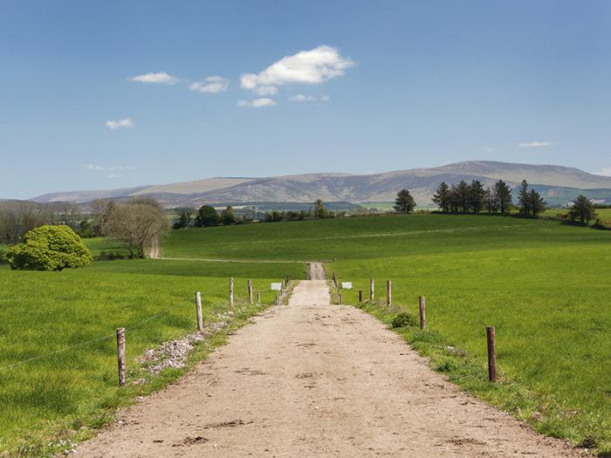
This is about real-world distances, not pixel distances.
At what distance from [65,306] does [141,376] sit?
36.5ft

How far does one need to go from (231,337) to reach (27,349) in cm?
932

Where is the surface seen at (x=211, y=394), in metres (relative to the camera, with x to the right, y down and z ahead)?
(-2.72, 4.81, 14.87)

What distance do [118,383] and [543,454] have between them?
39.3 feet

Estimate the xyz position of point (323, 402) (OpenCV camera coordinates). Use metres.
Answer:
(0.47, 4.58, 13.52)

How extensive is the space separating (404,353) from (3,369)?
13.8 meters

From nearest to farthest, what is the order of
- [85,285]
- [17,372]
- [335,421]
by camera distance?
[335,421]
[17,372]
[85,285]

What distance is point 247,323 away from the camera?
2978 centimetres

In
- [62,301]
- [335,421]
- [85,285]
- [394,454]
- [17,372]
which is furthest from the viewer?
[85,285]

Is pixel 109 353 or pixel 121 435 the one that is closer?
pixel 121 435

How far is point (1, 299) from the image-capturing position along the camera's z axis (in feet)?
89.0

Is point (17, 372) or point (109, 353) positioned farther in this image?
point (109, 353)

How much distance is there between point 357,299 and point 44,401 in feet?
125

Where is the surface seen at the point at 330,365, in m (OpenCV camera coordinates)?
(0.88, 4.81, 18.12)

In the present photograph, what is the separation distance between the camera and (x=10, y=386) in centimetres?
1402

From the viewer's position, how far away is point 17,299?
27.1m

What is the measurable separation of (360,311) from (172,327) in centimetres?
1668

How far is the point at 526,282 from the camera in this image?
58625 mm

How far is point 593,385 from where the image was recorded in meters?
15.6

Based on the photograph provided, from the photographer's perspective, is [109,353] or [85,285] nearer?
[109,353]

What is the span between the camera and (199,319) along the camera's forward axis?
25.5 m

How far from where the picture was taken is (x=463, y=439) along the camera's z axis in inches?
426

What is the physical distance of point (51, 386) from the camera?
1430 cm
